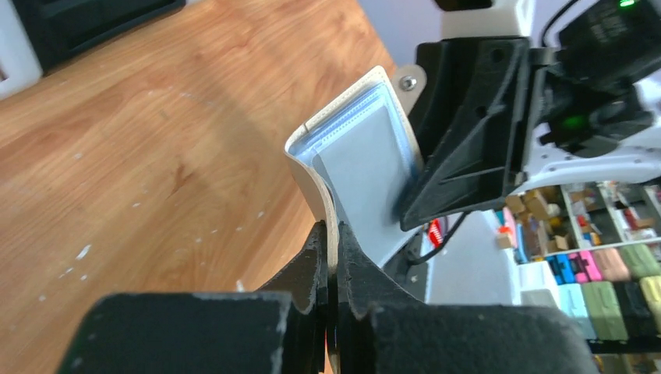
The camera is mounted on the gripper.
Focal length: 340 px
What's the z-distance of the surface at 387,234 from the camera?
0.21 metres

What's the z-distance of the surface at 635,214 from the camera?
3.59 metres

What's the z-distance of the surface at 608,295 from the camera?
3.27 metres

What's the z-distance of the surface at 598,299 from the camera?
3.30 metres

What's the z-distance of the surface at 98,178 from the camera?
0.19 metres

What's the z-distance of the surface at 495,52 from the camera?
0.19 metres

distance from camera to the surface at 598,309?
3.26 metres

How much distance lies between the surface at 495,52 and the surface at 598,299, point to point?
4.16 metres

